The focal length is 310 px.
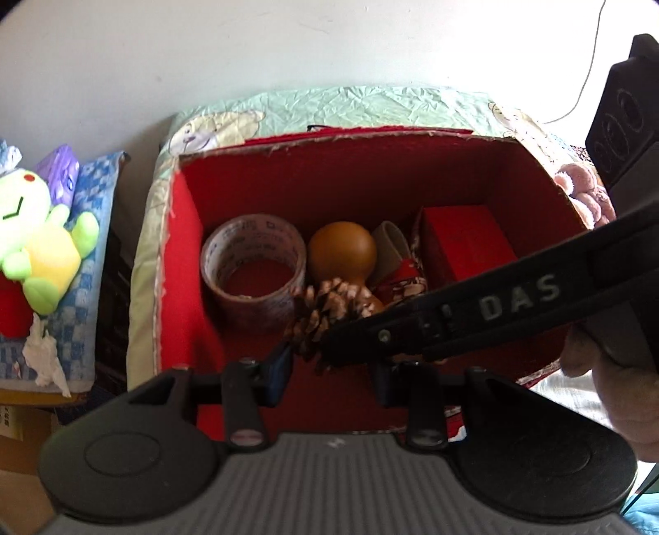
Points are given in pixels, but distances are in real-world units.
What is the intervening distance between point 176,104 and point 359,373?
55.9cm

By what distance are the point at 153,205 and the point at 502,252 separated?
40.5 cm

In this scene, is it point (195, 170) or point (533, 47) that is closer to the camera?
point (195, 170)

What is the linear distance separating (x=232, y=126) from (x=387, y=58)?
0.334 metres

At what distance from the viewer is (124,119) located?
431 millimetres

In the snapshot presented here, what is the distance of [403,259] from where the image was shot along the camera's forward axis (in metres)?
0.251

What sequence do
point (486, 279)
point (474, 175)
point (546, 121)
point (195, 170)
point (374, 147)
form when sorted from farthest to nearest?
point (546, 121), point (474, 175), point (374, 147), point (195, 170), point (486, 279)

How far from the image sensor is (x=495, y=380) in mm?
83

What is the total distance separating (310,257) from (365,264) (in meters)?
0.043

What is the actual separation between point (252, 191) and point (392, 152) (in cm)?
11.4

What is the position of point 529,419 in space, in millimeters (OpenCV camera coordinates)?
(48, 37, 60)

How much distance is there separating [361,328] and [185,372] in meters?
0.062

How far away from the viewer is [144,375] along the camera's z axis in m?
0.223

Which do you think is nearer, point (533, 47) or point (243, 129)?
point (243, 129)

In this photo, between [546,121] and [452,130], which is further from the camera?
[546,121]

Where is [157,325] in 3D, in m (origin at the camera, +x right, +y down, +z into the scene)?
(-0.081, 0.023, 0.119)

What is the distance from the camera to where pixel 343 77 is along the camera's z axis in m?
0.514

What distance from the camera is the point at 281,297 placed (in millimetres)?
215

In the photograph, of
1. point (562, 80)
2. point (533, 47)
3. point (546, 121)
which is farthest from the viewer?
point (546, 121)

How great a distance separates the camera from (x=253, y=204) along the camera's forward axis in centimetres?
23.8

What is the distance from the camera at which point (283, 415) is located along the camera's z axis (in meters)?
0.220

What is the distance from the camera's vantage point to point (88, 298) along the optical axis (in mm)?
273

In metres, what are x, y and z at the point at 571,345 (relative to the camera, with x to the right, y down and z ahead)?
(0.091, 0.028, 0.092)
